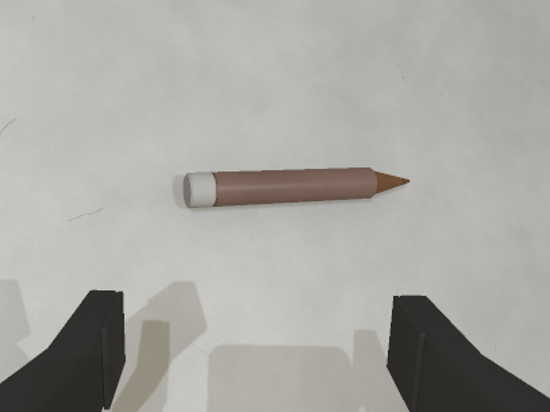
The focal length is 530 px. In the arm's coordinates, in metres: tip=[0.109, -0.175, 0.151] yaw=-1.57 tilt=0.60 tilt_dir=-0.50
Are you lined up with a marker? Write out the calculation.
Marker: pixel (284, 187)
Spot straight below the gripper: (179, 330)
Gap right in the picture ≈ 0.044 m
Gap up in the picture ≈ 0.065 m
Picture right, in the arm's axes = (cos(yaw), sin(yaw)) = (cos(-1.57), sin(-1.57)) = (0.001, -1.000)
Picture up, in the arm's axes = (-sin(yaw), cos(yaw)) = (1.000, 0.001)
Move = gap right · picture right + gap up · picture up = 0.044 · (0.001, -1.000) + 0.065 · (1.000, 0.001) = (0.065, -0.044) m
Goal = tip + move = (0.109, -0.175) + (0.065, -0.044) = (0.174, -0.219) m
Length of the move = √(0.065² + (-0.044)²) = 0.078 m
Lined up (within 0.02 m)? 0.078 ≥ 0.02, so no
